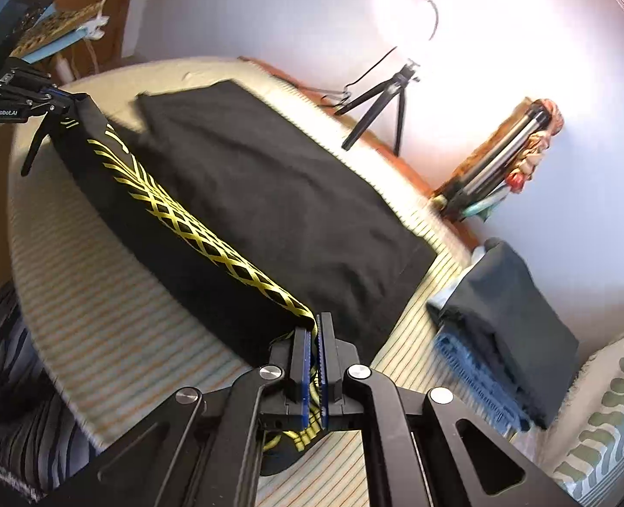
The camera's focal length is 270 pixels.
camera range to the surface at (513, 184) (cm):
35.9
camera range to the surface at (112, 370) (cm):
14.6
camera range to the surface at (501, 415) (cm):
25.6
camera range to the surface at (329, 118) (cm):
49.5
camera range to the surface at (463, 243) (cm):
45.0
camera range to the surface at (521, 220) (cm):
43.1
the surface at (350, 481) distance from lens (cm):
17.4
